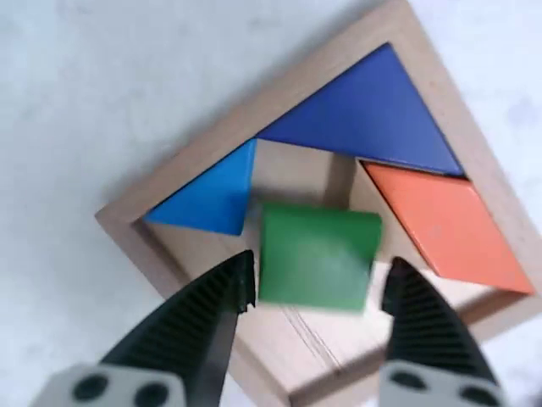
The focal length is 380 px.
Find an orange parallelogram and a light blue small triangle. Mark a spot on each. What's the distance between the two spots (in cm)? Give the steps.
Orange parallelogram: pixel (445, 229), depth ≈ 12.8 cm
Light blue small triangle: pixel (212, 199), depth ≈ 12.6 cm
Gap in the image plane ≈ 7.8 cm
Depth gap = 12.8 - 12.6 = 0.2 cm
Straight-line distance = sqrt(gap in the image plane^2 + depth gap^2) = sqrt(7.8^2 + 0.2^2) = 7.8 cm
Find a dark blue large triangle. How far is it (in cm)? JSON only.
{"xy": [364, 119], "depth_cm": 11.6}
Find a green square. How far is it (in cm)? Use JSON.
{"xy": [318, 254], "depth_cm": 11.8}
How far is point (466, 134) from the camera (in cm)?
11.8
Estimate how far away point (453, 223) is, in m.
0.127
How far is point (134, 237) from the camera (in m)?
0.134
